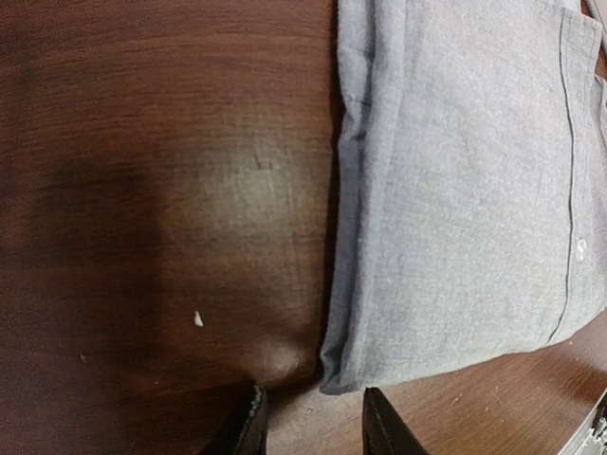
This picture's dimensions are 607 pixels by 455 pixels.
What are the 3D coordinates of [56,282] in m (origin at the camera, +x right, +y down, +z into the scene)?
(-0.071, 0.013, 0.069)

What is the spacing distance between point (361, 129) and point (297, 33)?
4.0cm

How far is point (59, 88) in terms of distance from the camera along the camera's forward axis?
6.5 cm

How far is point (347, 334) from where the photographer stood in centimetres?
9.8

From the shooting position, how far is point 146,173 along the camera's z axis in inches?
3.08

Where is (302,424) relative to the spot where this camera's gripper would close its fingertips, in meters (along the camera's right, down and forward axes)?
(-0.004, 0.015, 0.009)

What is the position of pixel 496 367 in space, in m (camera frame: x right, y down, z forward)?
(0.104, 0.073, 0.148)

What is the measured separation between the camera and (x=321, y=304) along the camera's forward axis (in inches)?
4.00

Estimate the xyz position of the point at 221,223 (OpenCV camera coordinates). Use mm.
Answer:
(-25, -4, 87)

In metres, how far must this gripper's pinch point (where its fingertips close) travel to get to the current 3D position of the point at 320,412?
0.016

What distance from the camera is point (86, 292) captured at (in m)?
0.073

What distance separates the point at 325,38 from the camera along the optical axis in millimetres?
96

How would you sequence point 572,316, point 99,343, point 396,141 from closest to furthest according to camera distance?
point 99,343
point 396,141
point 572,316

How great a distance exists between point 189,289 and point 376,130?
7.3cm

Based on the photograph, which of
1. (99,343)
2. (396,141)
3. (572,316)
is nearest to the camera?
(99,343)

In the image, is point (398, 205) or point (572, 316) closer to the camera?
point (398, 205)

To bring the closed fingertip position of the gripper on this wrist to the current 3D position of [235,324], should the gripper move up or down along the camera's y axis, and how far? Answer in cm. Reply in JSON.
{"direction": "up", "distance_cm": 2.7}

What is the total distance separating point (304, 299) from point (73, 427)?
0.296 feet

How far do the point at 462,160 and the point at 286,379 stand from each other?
0.100 m

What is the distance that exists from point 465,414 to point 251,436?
12.9 cm

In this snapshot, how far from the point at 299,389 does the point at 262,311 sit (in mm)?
32

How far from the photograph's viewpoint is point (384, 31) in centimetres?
9.2

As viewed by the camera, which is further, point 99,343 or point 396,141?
point 396,141

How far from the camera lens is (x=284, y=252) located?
95mm

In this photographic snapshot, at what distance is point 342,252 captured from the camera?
99mm

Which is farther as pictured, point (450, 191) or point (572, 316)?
point (572, 316)

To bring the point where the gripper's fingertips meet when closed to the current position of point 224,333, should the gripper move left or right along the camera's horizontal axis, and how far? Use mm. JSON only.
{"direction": "left", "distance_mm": 27}
